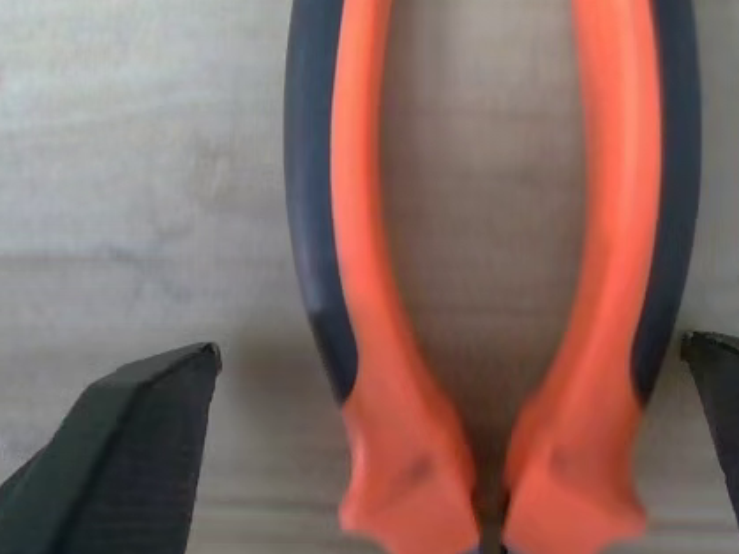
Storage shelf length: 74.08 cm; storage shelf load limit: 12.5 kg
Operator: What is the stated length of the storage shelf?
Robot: 74.08 cm
Operator: Measure how far the spot at (x=651, y=237) and the spot at (x=500, y=309) are from each other.
Robot: about 1 in
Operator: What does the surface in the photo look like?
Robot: Greyish-brown with a wood-like grain
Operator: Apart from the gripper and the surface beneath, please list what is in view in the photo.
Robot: A pair of pliers with orange and black handles
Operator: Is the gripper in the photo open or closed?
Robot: Open
Operator: From the camera's point of view, is the spot at (x=500, y=309) or the spot at (x=4, y=491) farther away?
Robot: the spot at (x=500, y=309)
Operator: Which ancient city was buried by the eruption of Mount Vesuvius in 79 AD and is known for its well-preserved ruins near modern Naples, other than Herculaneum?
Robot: Pompeii
Operator: how far away is the pliers at (x=621, y=216) from the camera in this shot
Robot: about 3 in
